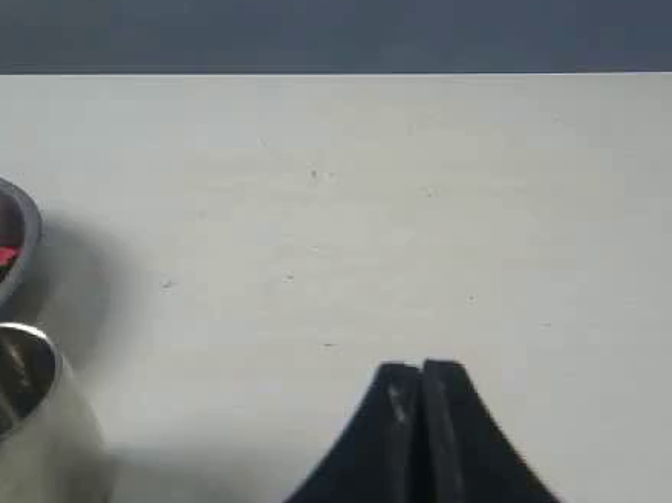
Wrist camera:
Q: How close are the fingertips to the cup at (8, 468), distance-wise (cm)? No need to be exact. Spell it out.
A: Nineteen centimetres
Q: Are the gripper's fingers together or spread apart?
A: The gripper's fingers are together.
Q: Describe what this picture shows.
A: A dark gripper reaches over a pale, lightly marked tabletop, with two round metal containers partly in view at the left edge.
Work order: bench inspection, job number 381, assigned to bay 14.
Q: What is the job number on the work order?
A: The job number is 381.
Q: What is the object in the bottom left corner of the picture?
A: A shiny metal cup
